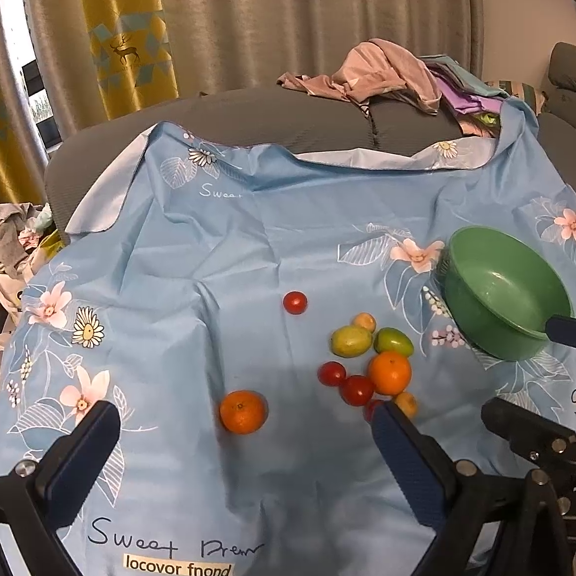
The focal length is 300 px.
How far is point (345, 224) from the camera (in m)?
0.471
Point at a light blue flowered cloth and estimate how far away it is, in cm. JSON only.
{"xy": [288, 528], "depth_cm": 19.9}
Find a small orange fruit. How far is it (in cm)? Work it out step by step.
Position in the image: (244, 410)
Endpoints: (219, 412), (267, 412)
Apparent size = 267 − 219 = 48 px
Real size ≈ 4.3 cm
Depth = focal length × real size / apparent size = 300 × 4.3 / 48 = 26.9 cm
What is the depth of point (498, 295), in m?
0.332
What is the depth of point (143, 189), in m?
0.538
